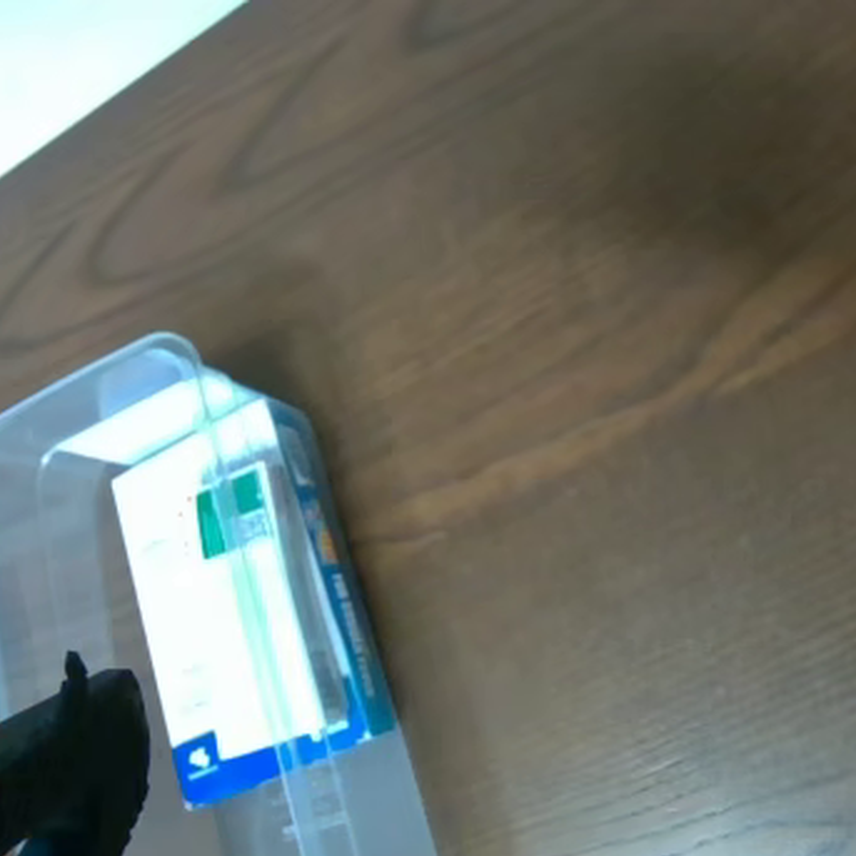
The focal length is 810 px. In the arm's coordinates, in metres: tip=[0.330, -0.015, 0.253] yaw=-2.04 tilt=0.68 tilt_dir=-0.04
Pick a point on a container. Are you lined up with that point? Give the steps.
Container: pixel (148, 510)
Spot straight below the gripper: (746, 637)
Offset right in the image ≈ -0.284 m
Offset up in the image ≈ 0.057 m
Image right, in the arm's axes = (cos(yaw), sin(yaw)) = (cos(-2.04), sin(-2.04)) = (-0.452, -0.892)
Image up, in the arm's axes = (-sin(yaw), cos(yaw)) = (0.892, -0.452)
Move = offset right × image right + offset up × image up = -0.284 × (-0.452, -0.892) + 0.057 × (0.892, -0.452) = (0.179, 0.228) m
New position = tip + move = (0.330, -0.015) + (0.179, 0.228) = (0.509, 0.213) m
Distance to move = √(0.179² + 0.228²) = 0.290 m
Lined up (within 0.02 m)? 0.290 ≥ 0.02, so no
